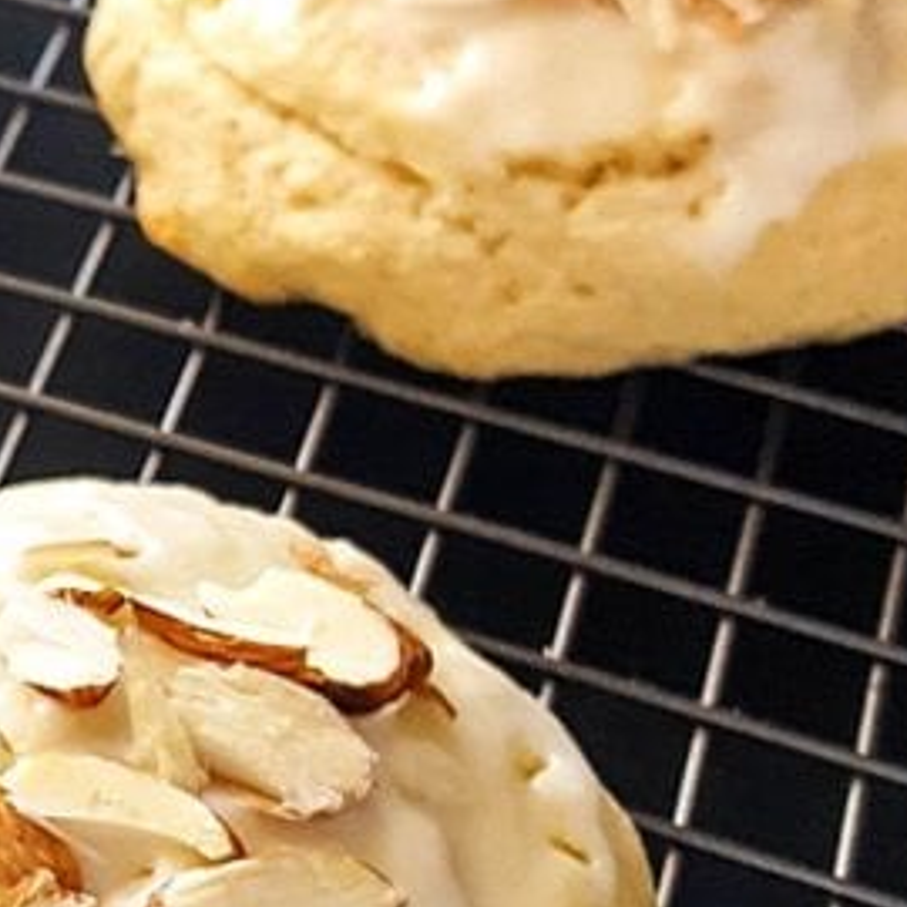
<question>How far into the scene is the toasted almond sliver at 283,633, counting from the camera, in m? Return JSON.</question>
<answer>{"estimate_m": 0.281}</answer>
<question>Compute the depth of the spot at 435,791 in camera coordinates. Report lengths in m. Return JSON.</question>
<answer>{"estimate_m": 0.280}</answer>
<question>Estimate the camera's range to the spot at 535,236. Report lengths in m. Return JSON.</question>
<answer>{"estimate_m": 0.324}</answer>
<question>Estimate how far from the lens the spot at 199,817 is. Report lengths in m. Return JSON.</question>
<answer>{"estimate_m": 0.266}</answer>
<question>The spot at 838,125 is how far from the camera, in m? Return JSON.</question>
<answer>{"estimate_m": 0.325}</answer>
<question>Length of the straight line joining the toasted almond sliver at 283,633 and the spot at 435,791, in m? Return JSON.</question>
<answer>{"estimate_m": 0.014}</answer>
